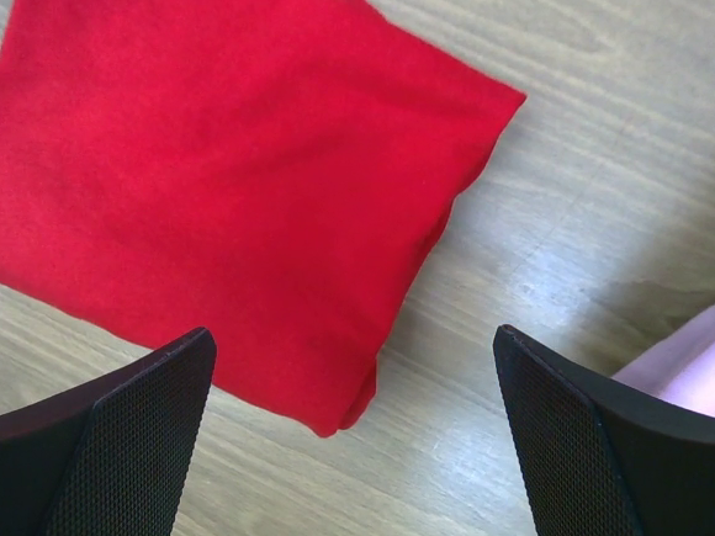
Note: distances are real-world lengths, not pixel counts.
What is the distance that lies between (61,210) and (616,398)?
258 millimetres

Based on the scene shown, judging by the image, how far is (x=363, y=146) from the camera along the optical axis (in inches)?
8.99

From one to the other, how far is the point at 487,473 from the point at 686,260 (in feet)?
0.474

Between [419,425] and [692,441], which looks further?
[419,425]

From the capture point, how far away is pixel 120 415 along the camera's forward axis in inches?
3.75

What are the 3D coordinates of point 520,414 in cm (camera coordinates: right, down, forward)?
(4.2, 3.8, 12.3)

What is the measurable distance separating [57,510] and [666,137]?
264 millimetres

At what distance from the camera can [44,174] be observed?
248mm

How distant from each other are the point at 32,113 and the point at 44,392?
0.160 meters

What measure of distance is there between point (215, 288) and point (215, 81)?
103 mm

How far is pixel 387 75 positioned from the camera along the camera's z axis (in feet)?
0.732

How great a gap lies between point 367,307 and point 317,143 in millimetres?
82

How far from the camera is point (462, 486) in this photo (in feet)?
0.822

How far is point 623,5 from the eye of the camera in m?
0.225

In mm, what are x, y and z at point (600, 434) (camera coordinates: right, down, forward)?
(41, 28, 79)

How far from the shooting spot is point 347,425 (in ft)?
0.773

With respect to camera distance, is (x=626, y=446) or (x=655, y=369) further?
(x=655, y=369)

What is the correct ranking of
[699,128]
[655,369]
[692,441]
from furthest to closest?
[699,128], [655,369], [692,441]

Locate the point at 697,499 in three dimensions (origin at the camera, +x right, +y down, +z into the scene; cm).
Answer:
(4.0, 2.8, 5.5)

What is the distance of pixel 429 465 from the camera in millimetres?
253

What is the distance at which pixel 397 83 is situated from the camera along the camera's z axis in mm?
223

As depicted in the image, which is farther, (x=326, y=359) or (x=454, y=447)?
(x=454, y=447)

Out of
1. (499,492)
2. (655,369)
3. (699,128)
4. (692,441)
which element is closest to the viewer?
(692,441)
